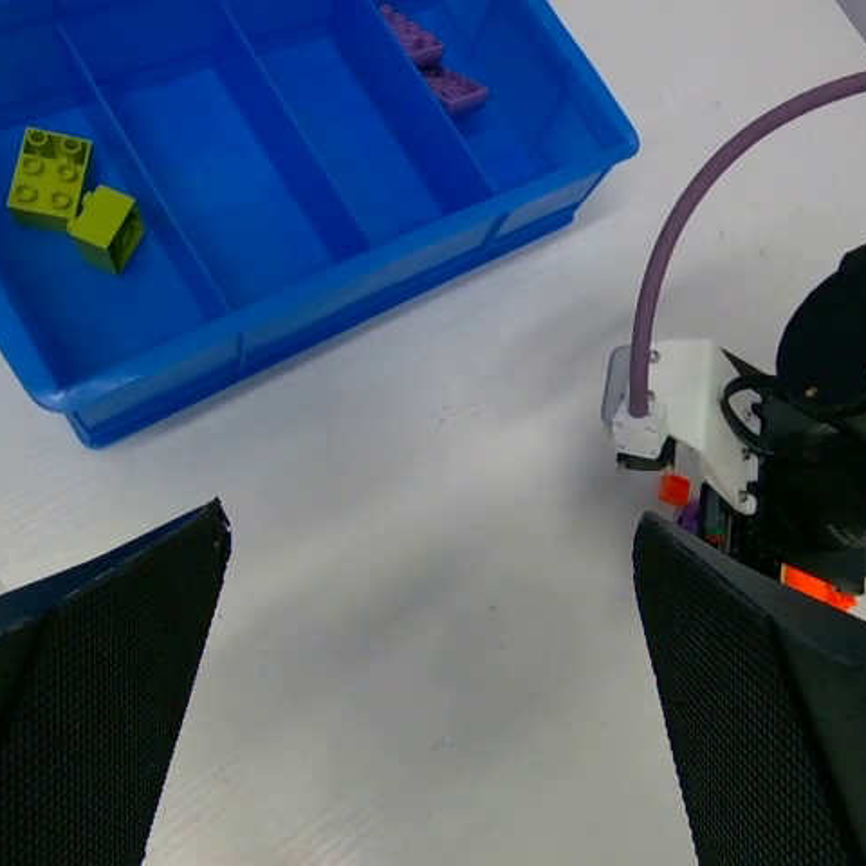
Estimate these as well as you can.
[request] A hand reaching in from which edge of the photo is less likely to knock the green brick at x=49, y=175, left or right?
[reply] Right
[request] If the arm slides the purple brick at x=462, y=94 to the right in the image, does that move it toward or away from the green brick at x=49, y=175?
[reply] Away from
